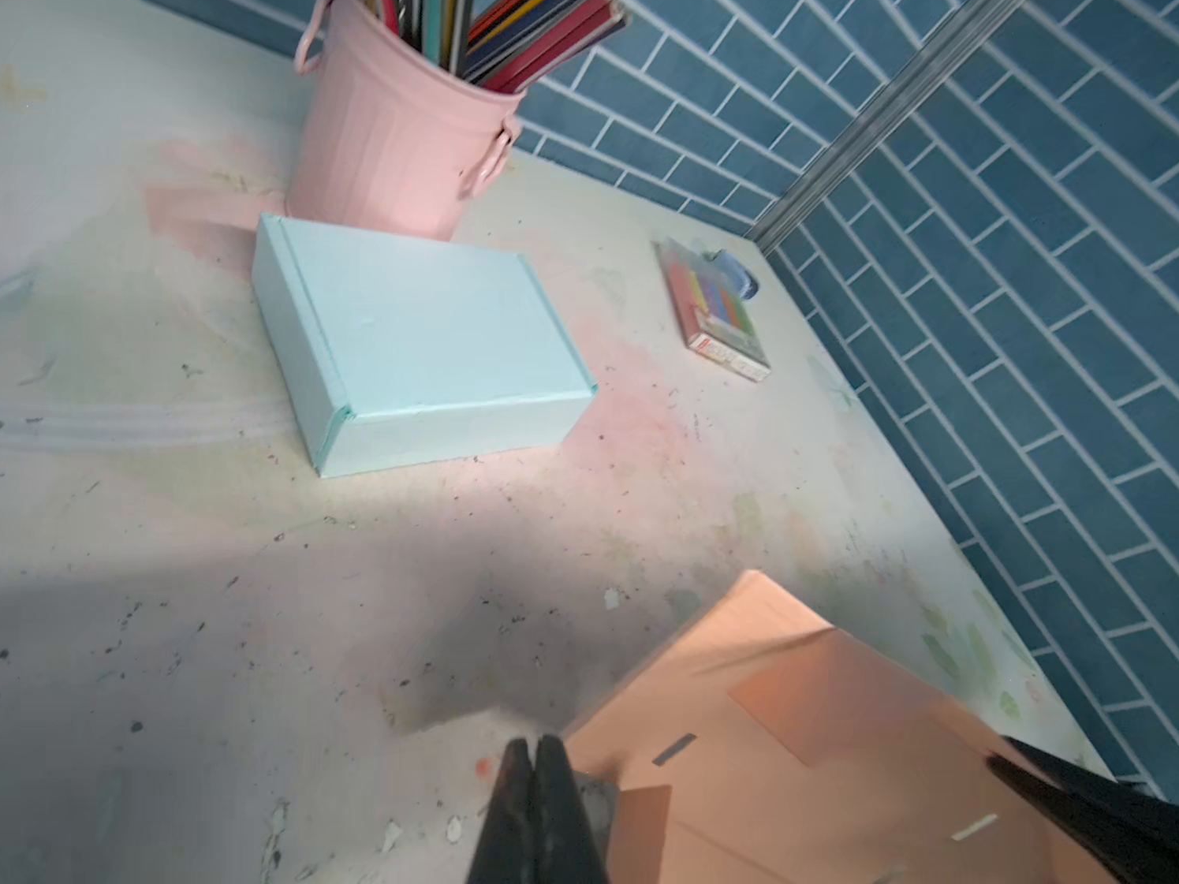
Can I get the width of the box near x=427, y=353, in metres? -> 0.153 m
